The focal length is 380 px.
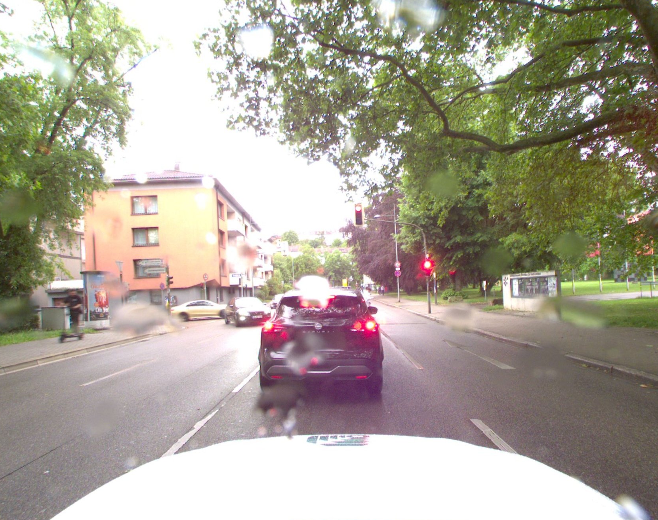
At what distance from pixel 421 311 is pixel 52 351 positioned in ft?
64.3

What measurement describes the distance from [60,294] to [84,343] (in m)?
25.8

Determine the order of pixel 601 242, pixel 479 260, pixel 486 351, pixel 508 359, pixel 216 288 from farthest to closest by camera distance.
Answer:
pixel 216 288, pixel 479 260, pixel 601 242, pixel 486 351, pixel 508 359

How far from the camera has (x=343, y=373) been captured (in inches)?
203

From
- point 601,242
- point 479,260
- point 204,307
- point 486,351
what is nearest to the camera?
point 486,351

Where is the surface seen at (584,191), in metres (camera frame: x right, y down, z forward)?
(11.98, -3.15, 18.26)

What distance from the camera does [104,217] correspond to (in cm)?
3421

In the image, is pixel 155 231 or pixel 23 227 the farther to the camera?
pixel 155 231

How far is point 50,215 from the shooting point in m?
15.5

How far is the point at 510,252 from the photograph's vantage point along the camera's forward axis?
28.2m

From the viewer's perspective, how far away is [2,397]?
6640mm

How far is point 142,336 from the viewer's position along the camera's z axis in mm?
15582

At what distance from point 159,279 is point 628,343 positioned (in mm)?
33524

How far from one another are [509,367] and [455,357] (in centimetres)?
133

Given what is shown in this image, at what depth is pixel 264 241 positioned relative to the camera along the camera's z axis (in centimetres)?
7083

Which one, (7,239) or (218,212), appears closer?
(7,239)

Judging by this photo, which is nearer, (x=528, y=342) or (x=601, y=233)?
(x=528, y=342)

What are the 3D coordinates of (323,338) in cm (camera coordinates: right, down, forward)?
(-8, 106, 517)

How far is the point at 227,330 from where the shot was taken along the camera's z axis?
16.8 m

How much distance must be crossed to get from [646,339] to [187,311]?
24.5m

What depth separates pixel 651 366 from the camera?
6306 mm

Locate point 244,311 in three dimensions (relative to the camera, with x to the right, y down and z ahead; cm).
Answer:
(-420, 256, 1892)

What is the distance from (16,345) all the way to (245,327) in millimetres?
8394
